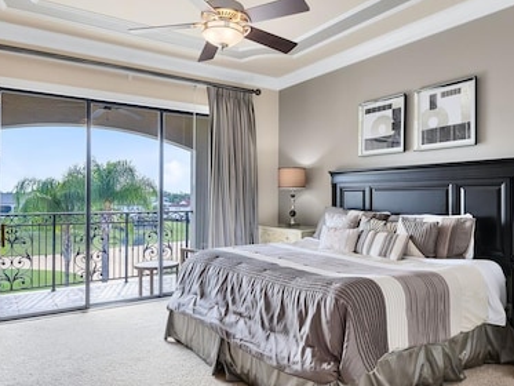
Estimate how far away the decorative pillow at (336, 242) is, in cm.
382.6
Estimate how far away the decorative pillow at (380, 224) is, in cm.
391.3
